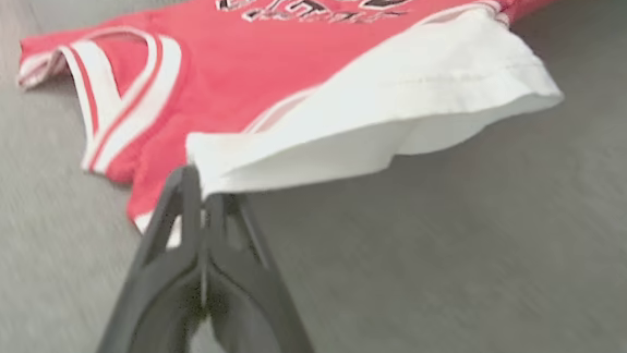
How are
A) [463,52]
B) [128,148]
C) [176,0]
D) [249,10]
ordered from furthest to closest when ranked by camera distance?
[176,0] > [249,10] > [128,148] > [463,52]

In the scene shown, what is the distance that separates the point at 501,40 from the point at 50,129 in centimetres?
21.4

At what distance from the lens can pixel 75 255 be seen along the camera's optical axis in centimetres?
19.4

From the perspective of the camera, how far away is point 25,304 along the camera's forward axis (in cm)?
17.7

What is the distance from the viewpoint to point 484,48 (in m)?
0.165

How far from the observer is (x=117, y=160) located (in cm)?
22.4

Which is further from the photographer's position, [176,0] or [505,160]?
[176,0]

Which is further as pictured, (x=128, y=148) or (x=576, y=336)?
(x=128, y=148)

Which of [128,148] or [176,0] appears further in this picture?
[176,0]

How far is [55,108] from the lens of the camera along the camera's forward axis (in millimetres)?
280

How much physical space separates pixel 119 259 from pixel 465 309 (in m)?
0.120

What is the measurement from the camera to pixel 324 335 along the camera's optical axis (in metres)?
0.175

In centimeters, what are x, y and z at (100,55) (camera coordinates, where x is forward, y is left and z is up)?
(26.9, 11.3, 6.5)

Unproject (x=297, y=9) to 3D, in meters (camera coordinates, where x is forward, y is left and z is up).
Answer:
(0.320, 0.010, 0.101)

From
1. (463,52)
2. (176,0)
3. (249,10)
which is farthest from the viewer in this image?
(176,0)

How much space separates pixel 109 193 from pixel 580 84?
0.740ft

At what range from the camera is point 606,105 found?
26.7 centimetres

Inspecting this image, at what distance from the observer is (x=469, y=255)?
201 mm

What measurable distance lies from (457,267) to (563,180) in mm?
64

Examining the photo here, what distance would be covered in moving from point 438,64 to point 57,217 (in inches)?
6.20

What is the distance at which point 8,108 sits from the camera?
0.284m

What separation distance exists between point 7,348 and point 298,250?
0.106m

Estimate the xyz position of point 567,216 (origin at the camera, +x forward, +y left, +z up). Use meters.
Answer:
(0.216, -0.090, -0.014)
